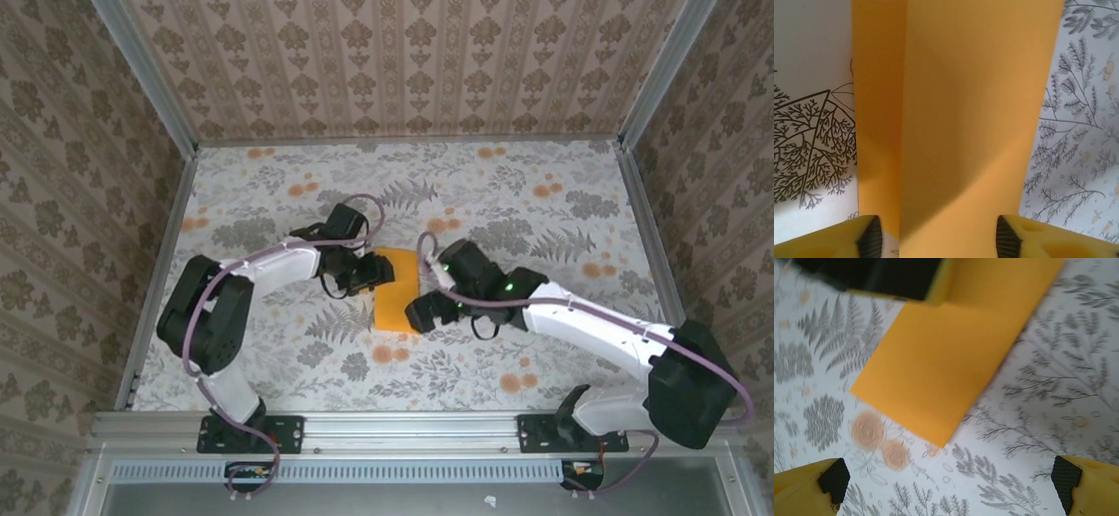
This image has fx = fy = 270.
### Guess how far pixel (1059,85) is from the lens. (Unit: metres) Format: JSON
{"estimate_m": 0.168}

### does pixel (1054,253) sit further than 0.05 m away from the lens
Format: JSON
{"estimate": true}

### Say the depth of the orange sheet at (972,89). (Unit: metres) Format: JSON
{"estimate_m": 0.123}

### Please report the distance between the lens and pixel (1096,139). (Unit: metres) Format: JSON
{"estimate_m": 0.216}

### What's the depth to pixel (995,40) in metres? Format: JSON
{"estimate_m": 0.123}

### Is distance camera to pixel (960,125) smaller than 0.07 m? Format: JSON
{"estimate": false}

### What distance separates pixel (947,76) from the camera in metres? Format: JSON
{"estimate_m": 0.112}

